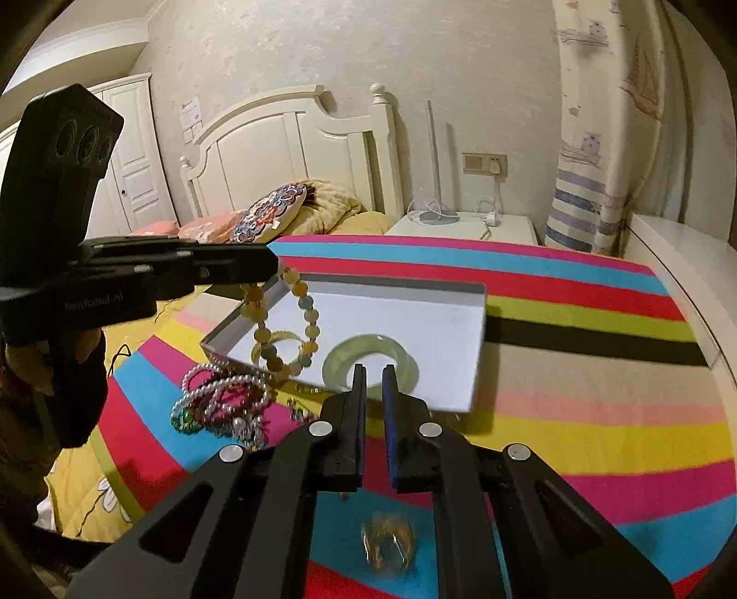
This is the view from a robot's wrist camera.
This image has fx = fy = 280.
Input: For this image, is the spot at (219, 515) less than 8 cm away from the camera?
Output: yes
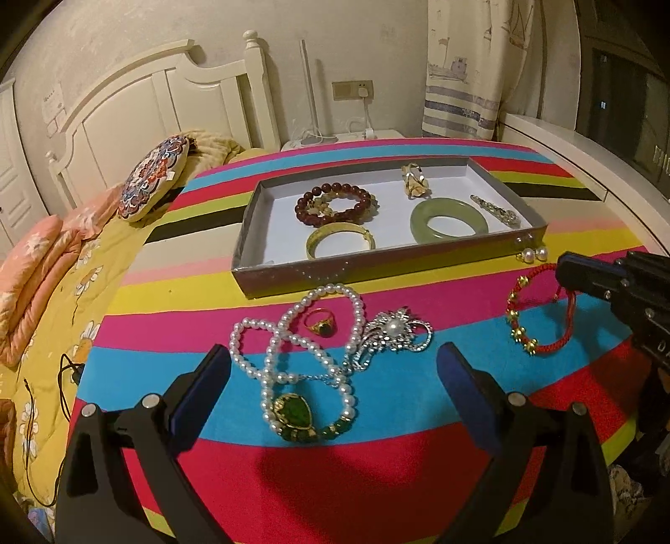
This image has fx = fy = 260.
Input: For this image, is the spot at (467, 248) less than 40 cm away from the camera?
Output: yes
